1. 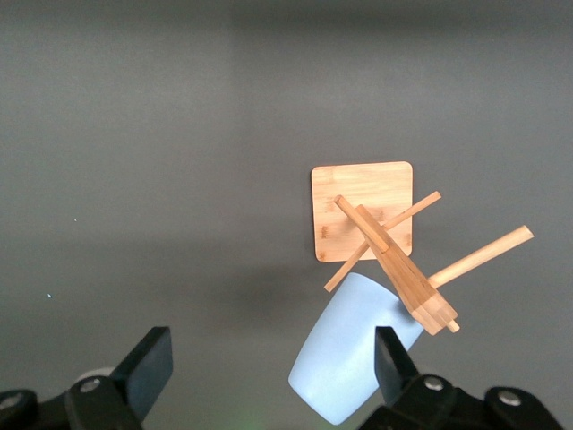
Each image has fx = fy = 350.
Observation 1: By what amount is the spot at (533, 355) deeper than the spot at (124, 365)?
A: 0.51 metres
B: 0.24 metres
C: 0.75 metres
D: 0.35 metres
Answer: A: 0.51 metres
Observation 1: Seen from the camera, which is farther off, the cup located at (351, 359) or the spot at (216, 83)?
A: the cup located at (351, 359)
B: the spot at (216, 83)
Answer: B: the spot at (216, 83)
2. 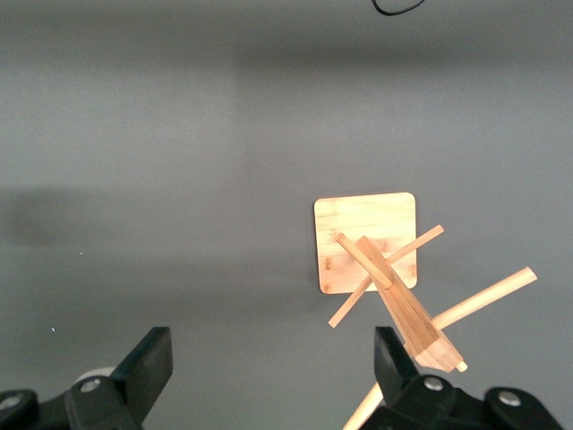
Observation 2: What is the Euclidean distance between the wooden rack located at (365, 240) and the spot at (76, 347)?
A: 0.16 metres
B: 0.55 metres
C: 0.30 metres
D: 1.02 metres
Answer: B: 0.55 metres
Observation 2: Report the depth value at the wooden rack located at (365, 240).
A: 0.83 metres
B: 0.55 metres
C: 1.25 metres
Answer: B: 0.55 metres
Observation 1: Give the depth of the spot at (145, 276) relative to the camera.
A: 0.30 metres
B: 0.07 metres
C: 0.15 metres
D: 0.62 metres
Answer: D: 0.62 metres
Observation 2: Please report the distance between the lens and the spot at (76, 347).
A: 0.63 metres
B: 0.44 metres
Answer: A: 0.63 metres
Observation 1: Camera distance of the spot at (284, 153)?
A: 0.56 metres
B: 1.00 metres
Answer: A: 0.56 metres
